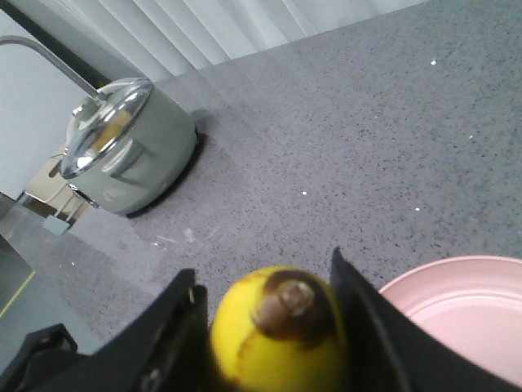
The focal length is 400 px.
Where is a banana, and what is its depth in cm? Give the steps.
Position in the image: (278, 339)
Edge pixels: (211, 329), (342, 329)
Span in pixels = 342 - 211 = 131 px
Physical span ≈ 2.7 cm
Depth = focal length * physical span / span in pixels = 400 * 2.7 / 131 = 8.2 cm
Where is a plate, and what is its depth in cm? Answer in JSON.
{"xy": [465, 300], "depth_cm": 30.2}
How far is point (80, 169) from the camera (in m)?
0.683
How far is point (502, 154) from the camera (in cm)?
36.5
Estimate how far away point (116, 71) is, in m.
1.360
